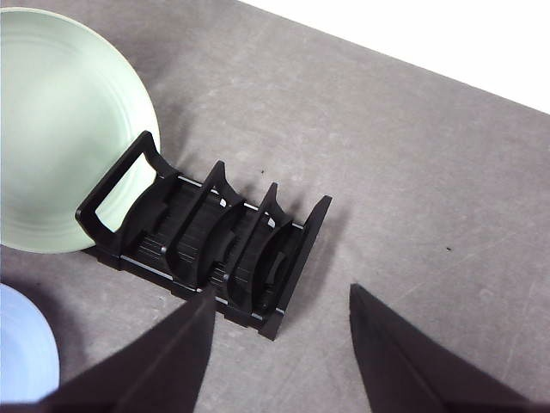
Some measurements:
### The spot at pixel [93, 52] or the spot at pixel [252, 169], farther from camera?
the spot at pixel [252, 169]

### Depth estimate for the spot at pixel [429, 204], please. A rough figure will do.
approx. 45 cm

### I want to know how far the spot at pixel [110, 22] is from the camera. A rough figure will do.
approx. 56 cm

